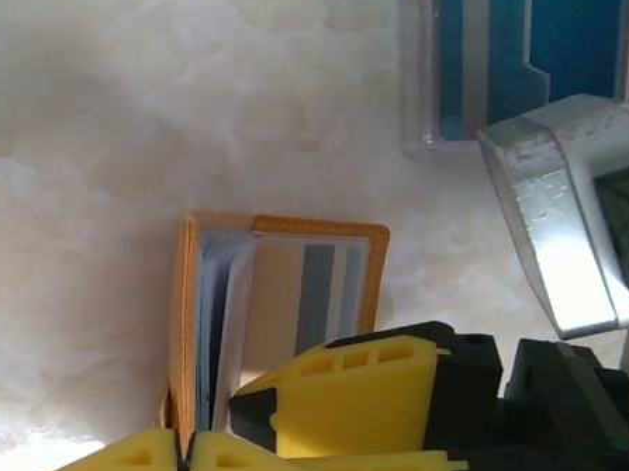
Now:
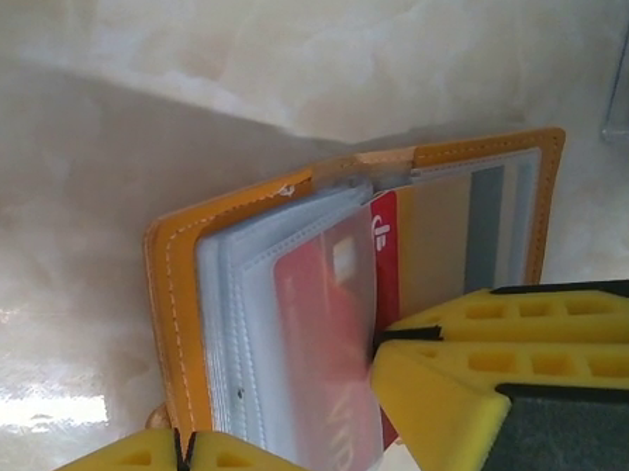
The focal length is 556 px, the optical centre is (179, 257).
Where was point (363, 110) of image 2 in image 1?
[156, 162]
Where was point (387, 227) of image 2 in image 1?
moved
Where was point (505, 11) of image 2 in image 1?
[276, 62]
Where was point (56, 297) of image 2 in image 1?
out of view
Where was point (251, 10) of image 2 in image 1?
[30, 98]
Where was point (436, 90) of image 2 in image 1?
[224, 136]
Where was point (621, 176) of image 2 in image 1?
[434, 183]
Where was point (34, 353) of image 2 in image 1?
out of view
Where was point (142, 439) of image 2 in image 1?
on the gripper
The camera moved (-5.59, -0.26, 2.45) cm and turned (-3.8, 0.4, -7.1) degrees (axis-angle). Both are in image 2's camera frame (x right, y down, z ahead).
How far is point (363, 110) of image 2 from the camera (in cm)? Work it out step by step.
In image 1: (156, 162)
Lens distortion: small
Without the rotation = (156, 162) rotated by (3.8, -0.4, 7.1) degrees = (166, 121)
Parallax in x = 166 - 363 = -197 px
Pixels from centre = 166 - 179 = -13 px
Depth = (focal length × move right - pixels from centre × move ahead) / parallax = (556 × (-5.59) - (-13) × 2.45) / (-197) = (-3108.04 - (-31.85)) / (-197) = -3076.19 / (-197) = 15.6 cm
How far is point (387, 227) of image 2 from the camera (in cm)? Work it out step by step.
In image 1: it moved, so can't triangulate
Depth ≈ 14.9 cm
